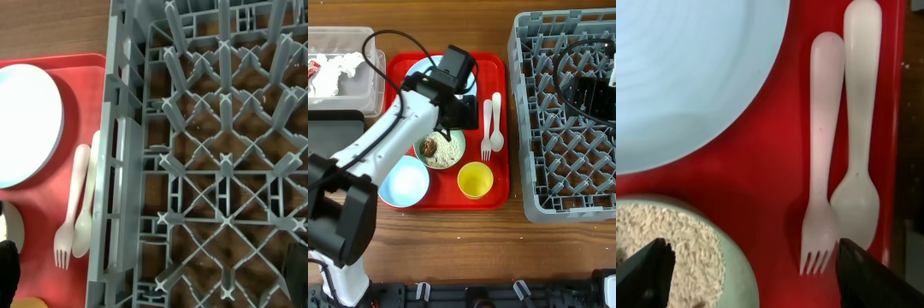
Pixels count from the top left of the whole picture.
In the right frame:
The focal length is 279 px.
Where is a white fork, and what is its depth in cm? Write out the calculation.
Pixel: (820, 154)
Edges: (818, 273), (830, 32)
Span in the image = √((830 - 818)² + (273 - 32)²) = 241 px
Physical span ≈ 15.8 cm
Distance from the camera = focal length × physical span / span in the image = 279 × 15.8 / 241 = 18.3 cm
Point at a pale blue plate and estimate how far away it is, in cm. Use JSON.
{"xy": [627, 69], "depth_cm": 14.6}
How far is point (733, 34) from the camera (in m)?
0.151
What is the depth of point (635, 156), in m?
0.142
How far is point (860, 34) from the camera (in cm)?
16.3
